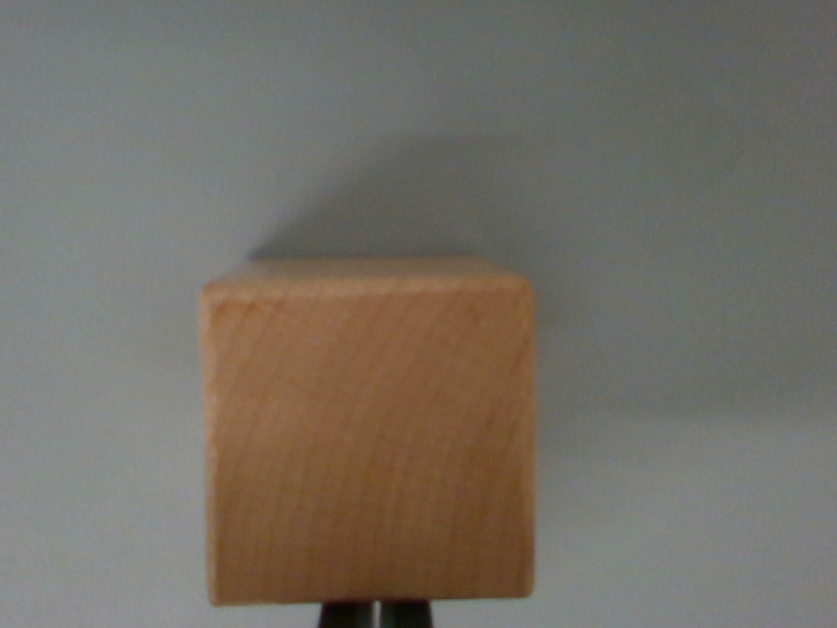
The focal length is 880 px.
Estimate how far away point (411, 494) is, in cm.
11.6
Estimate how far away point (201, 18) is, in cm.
14.9
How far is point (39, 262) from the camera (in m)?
0.152
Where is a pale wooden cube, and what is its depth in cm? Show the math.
Position in the image: (369, 392)
Opposite edges: (205, 433), (533, 425)
Span in pixels = sqrt((533 - 205)**2 + (433 - 425)**2) = 328 px
True span ~ 4.3 cm
Distance = focal length * true span / span in pixels = 880 * 4.3 / 328 = 11.5 cm
